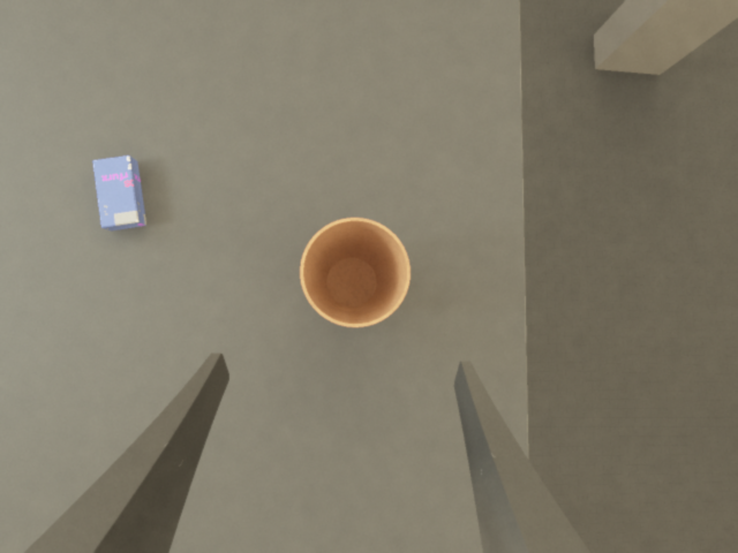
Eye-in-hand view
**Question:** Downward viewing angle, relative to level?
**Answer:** 83 deg.

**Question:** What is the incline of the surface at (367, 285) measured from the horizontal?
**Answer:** 0 deg.

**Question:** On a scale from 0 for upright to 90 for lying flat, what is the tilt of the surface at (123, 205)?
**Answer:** 90 deg.

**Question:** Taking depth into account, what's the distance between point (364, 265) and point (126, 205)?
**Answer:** 19 cm.

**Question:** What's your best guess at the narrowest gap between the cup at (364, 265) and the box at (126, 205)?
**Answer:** 15 cm.

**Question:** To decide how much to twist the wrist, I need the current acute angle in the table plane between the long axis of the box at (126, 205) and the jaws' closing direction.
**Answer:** 77 deg.

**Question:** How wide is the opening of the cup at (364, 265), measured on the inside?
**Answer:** 6 cm.

